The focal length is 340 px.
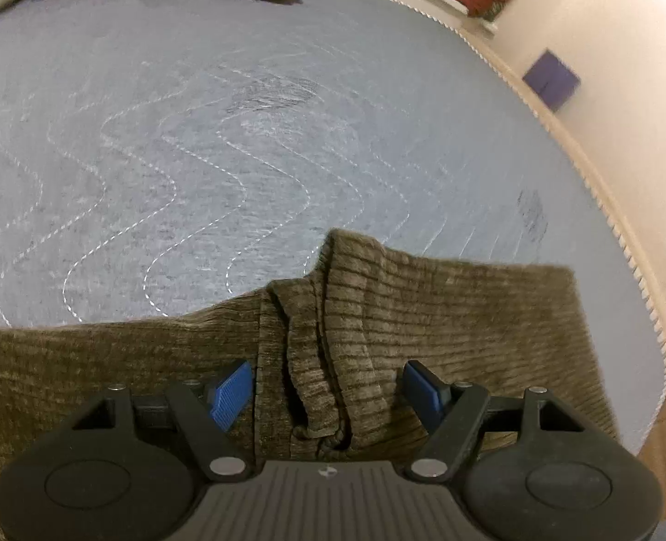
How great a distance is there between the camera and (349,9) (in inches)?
27.20

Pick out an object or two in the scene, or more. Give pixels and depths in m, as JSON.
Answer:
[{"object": "grey quilted mattress", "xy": [202, 137], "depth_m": 0.264}]

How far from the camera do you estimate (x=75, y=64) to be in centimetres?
24.7

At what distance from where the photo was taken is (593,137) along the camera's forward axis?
1053mm

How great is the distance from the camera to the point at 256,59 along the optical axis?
0.370m

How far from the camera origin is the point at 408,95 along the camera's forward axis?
1.595ft

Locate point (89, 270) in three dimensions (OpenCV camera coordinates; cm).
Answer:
(-14.8, -0.2, 17.1)

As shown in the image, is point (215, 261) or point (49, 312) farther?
point (215, 261)

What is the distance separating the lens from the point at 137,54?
291mm

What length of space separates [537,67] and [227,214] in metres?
1.495

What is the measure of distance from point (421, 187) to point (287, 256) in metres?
0.192

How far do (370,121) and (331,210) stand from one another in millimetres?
177

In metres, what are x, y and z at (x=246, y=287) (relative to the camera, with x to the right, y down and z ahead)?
(-0.055, 0.011, 0.212)

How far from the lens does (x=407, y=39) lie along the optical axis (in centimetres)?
71.5

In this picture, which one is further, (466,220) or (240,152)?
(466,220)

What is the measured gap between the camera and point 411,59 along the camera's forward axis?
0.620m

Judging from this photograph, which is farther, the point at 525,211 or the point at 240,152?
the point at 525,211

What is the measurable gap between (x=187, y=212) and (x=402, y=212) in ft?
0.633
